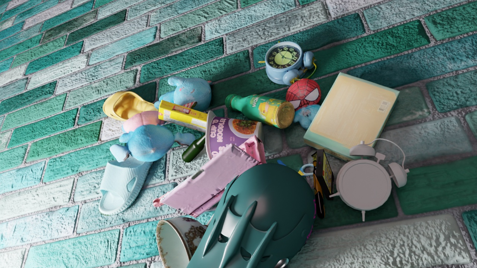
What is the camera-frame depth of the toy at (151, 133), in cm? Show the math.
Edges: (110, 150), (194, 136)
Real span across the line of sight ≈ 23.5 cm
Span in the image = √((194 − 110)² + (150 − 136)²) = 85 px
Focal length ≈ 340 px
Distance from the camera = focal length × real span / span in the image = 340 × 23.5 / 85 = 94.0 cm
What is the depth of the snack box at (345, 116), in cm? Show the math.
Edges: (370, 81), (332, 155)
Real span across the line of sight ≈ 18.8 cm
Span in the image = √((370 − 332)² + (155 − 81)²) = 83 px
Distance from the camera = focal length × real span / span in the image = 340 × 18.8 / 83 = 77.0 cm
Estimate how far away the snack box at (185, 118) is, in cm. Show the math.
Edges: (158, 109), (206, 123)
Real span across the line of sight ≈ 13.5 cm
Span in the image = √((206 − 158)² + (123 − 109)²) = 50 px
Distance from the camera = focal length × real span / span in the image = 340 × 13.5 / 50 = 91.8 cm
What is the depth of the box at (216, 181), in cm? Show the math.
Edges: (159, 206), (255, 136)
Real span across the line of sight ≈ 26.6 cm
Span in the image = √((255 − 159)² + (206 − 136)²) = 119 px
Distance from the camera = focal length × real span / span in the image = 340 × 26.6 / 119 = 76.0 cm
